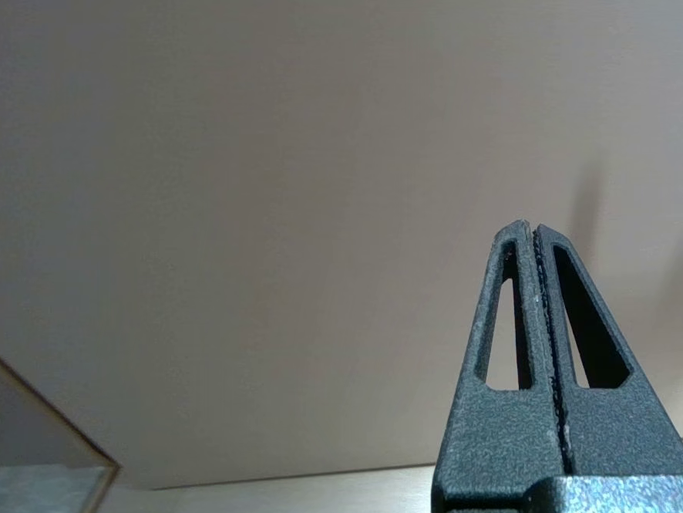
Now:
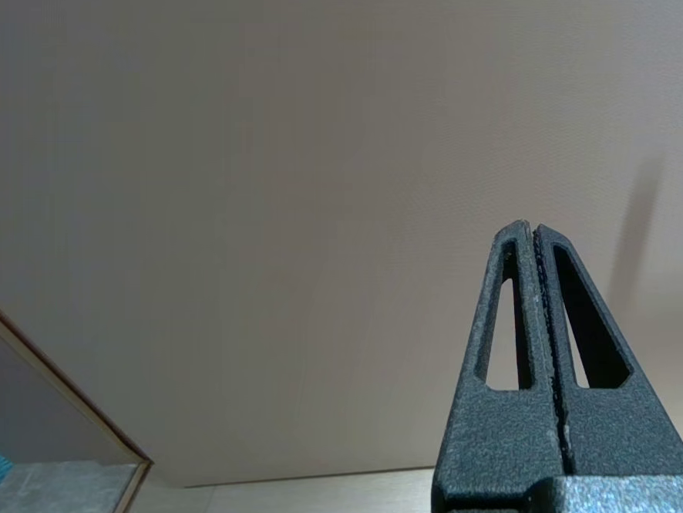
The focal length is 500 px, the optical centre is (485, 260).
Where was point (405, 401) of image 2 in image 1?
[366, 401]
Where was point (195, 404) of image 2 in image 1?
[157, 406]
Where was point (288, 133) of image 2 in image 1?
[228, 137]
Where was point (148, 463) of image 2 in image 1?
[116, 466]
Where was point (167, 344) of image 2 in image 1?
[124, 346]
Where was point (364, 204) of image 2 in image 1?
[309, 206]
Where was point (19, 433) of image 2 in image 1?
out of view
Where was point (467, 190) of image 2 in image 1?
[411, 191]
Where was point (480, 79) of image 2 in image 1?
[415, 82]
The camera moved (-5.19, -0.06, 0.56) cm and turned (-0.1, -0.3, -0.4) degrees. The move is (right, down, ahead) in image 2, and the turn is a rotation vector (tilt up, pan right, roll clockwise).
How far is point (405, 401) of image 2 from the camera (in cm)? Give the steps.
Same point in image 1: (366, 401)
Lens distortion: small
Corrected for the turn = (366, 401) rotated by (0.1, 0.3, 0.4) degrees = (368, 399)
Parallax in x = 368 - 405 = -37 px
Pixels from centre = 368 - 485 = -117 px
Depth = (focal length * move right - pixels from centre * move ahead) / parallax = (500 * (-5.19) - (-117) * 0.56) / (-37) = (-2595 - (-65.52)) / (-37) = -2529.48 / (-37) = 68.4 cm
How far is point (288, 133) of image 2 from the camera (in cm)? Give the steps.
Same point in image 1: (228, 137)
Lens distortion: small
Corrected for the turn = (228, 137) rotated by (0.1, 0.3, 0.4) degrees = (232, 135)
Parallax in x = 232 - 288 = -56 px
Pixels from centre = 232 - 485 = -253 px
Depth = (focal length * move right - pixels from centre * move ahead) / parallax = (500 * (-5.19) - (-253) * 0.56) / (-56) = (-2595 - (-141.68)) / (-56) = -2453.32 / (-56) = 43.8 cm
